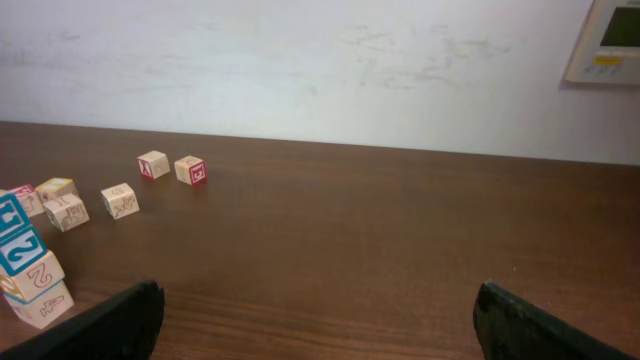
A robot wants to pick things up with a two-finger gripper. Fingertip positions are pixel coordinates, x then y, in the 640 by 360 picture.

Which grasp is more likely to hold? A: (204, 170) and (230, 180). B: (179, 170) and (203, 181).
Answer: B

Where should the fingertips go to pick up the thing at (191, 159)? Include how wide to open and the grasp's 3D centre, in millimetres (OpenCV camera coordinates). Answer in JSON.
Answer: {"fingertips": [[169, 178], [213, 172]], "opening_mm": 63, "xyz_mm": [-189, -5, 490]}

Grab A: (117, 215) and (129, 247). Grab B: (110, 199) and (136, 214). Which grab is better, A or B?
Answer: B

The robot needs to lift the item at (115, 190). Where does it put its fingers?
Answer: [[91, 222], [154, 198]]

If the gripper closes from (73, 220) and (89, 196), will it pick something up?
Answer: No

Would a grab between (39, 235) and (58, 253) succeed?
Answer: No

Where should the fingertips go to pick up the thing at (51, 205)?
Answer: [[40, 223], [98, 212]]

